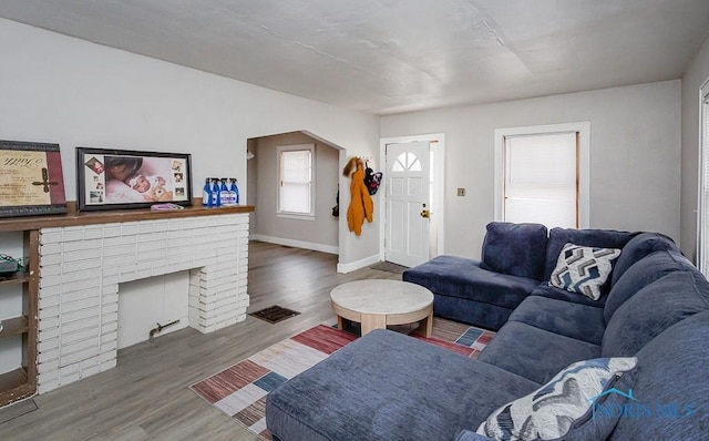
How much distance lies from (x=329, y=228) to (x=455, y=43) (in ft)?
15.4

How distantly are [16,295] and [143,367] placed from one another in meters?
0.96

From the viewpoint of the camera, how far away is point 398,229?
5.89m

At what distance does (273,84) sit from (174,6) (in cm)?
174

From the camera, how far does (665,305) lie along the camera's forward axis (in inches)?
52.2

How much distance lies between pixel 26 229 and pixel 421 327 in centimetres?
295

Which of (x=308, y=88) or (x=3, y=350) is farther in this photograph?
(x=308, y=88)

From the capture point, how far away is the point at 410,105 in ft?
16.8

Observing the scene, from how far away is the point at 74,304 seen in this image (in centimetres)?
248

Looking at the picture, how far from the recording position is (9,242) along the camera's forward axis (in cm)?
243

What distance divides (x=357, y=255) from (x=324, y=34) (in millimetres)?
3620

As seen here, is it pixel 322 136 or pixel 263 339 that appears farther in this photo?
pixel 322 136

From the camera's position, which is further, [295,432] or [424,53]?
[424,53]

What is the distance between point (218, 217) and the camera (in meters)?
3.35

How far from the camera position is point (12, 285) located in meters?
2.45

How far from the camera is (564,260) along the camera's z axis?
10.2ft

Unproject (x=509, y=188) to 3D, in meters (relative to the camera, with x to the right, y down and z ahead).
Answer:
(2.07, -0.42, 4.89)

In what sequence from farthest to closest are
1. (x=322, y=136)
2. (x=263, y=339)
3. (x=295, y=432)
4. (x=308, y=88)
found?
(x=322, y=136) > (x=308, y=88) > (x=263, y=339) > (x=295, y=432)

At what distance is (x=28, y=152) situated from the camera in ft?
7.90

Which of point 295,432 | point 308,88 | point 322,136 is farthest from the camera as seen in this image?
point 322,136

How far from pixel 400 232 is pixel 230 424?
418 centimetres

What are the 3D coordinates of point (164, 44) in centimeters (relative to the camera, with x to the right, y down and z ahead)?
(-146, -135, 281)

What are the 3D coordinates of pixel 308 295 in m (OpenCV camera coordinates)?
(-0.55, 0.90, 4.38)
